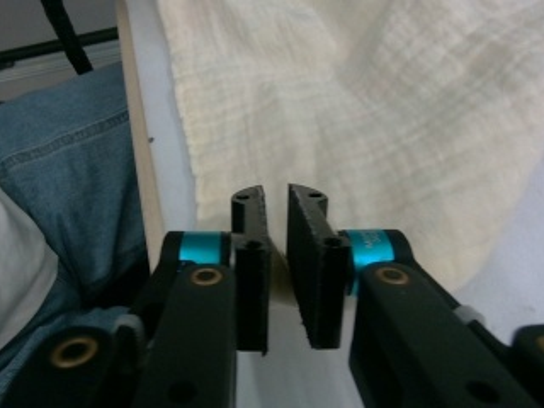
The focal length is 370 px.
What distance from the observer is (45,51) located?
3.778 feet

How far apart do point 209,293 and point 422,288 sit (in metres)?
0.038

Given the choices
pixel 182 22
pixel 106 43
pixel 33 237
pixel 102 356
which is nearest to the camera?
pixel 102 356

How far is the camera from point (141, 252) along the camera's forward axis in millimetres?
327

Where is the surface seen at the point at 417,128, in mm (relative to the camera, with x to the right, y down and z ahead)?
(62, -33, 166)

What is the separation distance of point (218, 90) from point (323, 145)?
2.52 inches

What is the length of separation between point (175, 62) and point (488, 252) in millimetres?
175

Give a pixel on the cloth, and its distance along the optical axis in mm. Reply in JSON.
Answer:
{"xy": [388, 102], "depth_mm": 176}

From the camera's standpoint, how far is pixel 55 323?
9.67 inches

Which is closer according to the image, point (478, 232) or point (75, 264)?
point (478, 232)

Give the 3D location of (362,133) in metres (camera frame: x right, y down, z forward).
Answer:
(0.040, -0.031, 0.168)

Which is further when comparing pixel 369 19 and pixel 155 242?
pixel 369 19

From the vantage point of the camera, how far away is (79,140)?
11.42 inches

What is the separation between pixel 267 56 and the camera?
20.0 cm

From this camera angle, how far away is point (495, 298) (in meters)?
0.128

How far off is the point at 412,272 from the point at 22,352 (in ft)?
0.836

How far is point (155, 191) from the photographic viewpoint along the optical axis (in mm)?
158

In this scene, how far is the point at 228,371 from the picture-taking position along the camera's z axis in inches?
1.91
